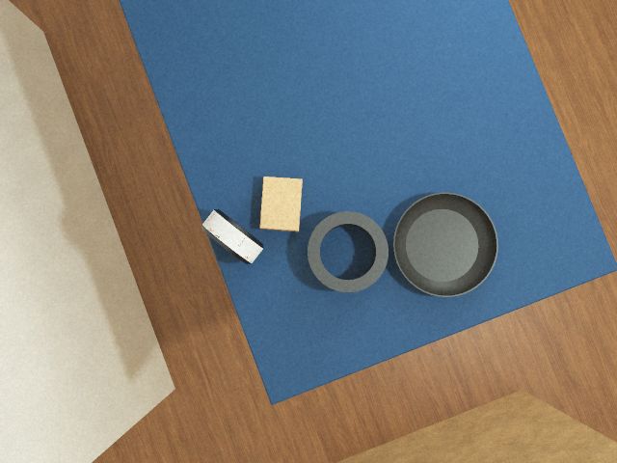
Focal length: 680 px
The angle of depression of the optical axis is 87°.
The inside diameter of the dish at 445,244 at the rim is 14 cm.
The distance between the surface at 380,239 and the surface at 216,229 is 22 cm.
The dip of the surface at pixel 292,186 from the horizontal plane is 0°.
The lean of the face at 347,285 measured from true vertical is 90°.
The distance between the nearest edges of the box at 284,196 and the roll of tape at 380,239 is 2 cm.
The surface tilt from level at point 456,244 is 0°.
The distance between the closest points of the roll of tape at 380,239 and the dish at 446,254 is 1 cm.
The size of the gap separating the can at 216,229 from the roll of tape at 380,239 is 6 cm.
